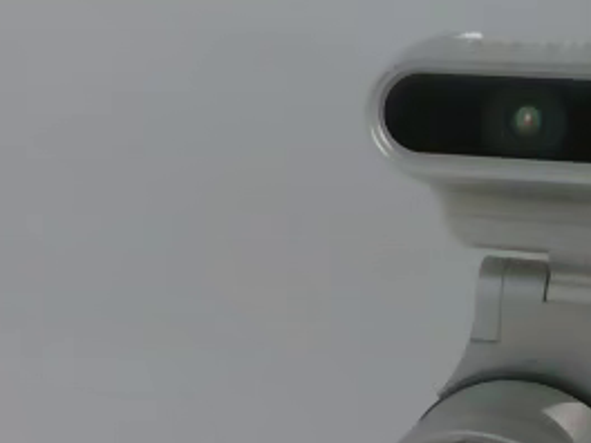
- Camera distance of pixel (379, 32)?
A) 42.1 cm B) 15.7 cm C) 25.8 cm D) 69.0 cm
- D) 69.0 cm
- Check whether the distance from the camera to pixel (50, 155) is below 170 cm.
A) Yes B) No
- A) Yes
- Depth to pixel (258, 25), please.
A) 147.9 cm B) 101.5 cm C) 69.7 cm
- C) 69.7 cm
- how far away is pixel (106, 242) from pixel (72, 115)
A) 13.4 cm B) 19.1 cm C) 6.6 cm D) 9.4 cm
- C) 6.6 cm
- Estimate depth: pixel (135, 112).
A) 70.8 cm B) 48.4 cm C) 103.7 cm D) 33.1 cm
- A) 70.8 cm
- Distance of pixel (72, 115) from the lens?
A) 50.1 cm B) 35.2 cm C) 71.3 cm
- C) 71.3 cm
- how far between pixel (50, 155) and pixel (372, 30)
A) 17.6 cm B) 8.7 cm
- A) 17.6 cm
